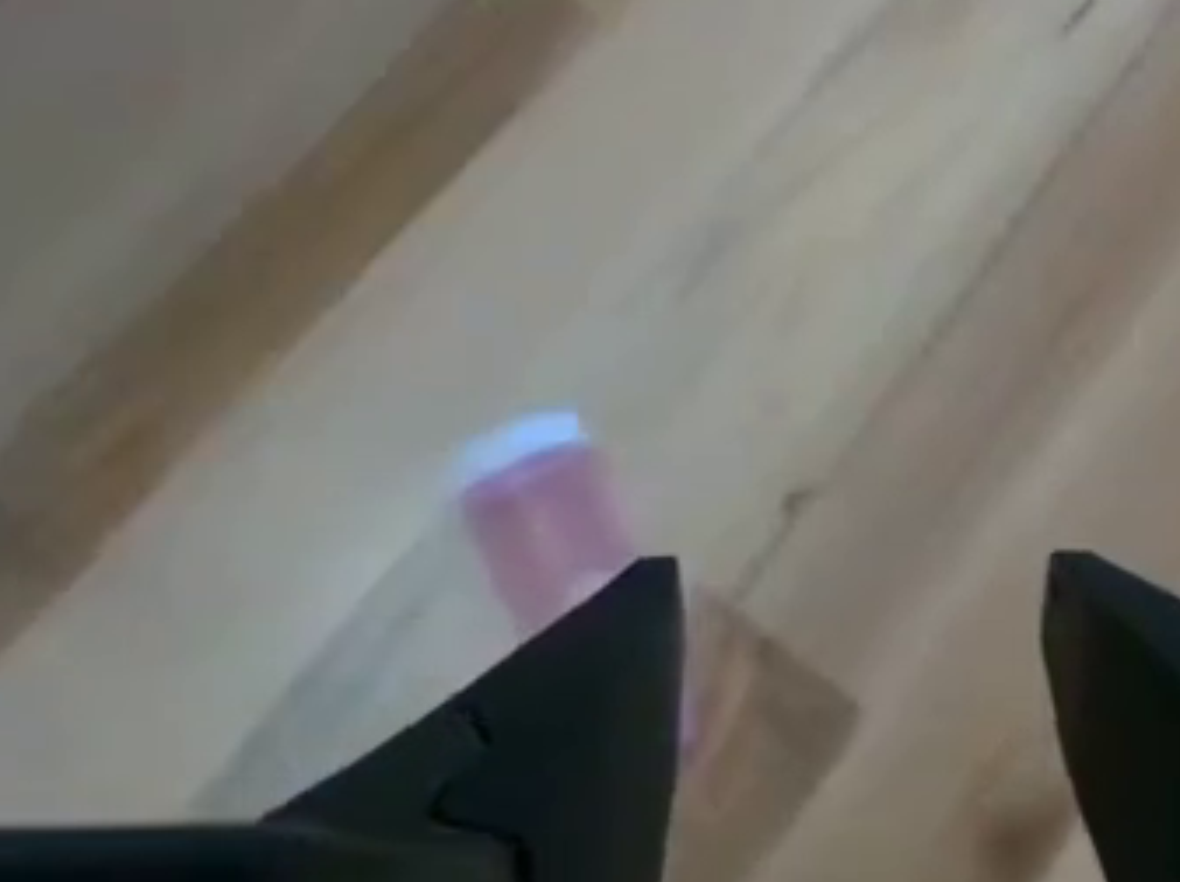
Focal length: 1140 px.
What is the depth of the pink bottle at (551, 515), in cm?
21.9
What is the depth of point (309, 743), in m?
0.201
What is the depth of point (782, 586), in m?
0.217
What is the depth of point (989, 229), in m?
0.242
